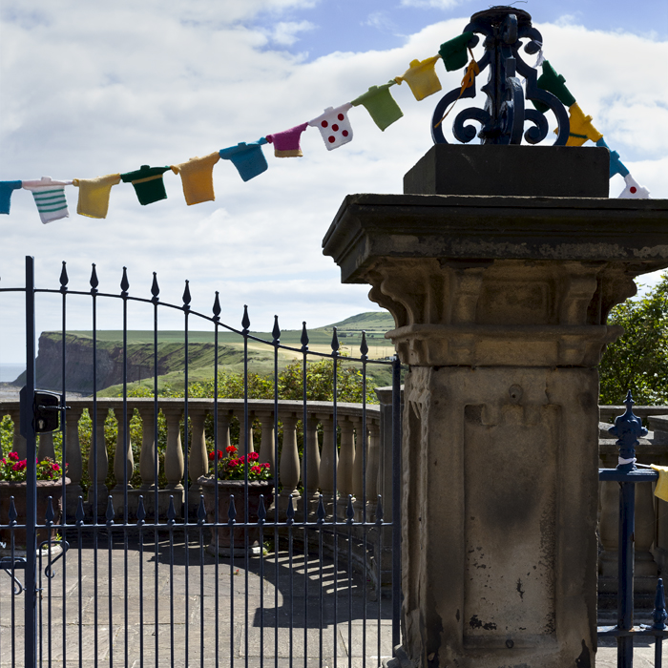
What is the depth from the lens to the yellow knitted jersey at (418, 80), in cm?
410.2
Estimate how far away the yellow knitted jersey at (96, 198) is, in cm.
434.0
